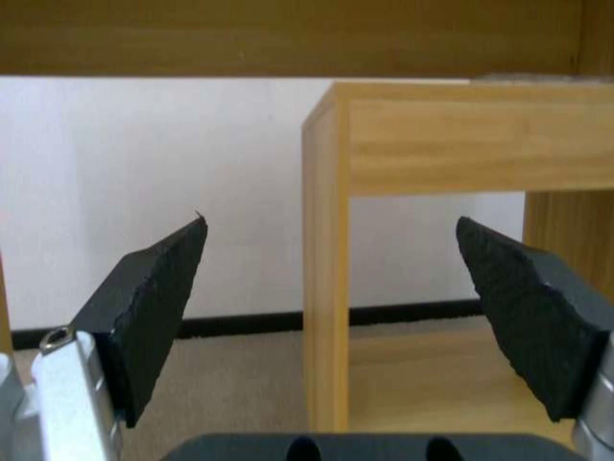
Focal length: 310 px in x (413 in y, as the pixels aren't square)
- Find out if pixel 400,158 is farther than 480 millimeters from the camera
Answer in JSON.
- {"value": false}
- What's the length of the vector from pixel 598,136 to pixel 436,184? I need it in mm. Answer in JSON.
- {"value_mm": 176}
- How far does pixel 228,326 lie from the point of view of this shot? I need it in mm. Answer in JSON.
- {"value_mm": 946}
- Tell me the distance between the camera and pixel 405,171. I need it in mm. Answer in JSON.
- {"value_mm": 299}
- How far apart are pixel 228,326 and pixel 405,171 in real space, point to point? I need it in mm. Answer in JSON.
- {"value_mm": 775}
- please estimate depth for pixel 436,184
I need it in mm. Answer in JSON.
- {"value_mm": 304}
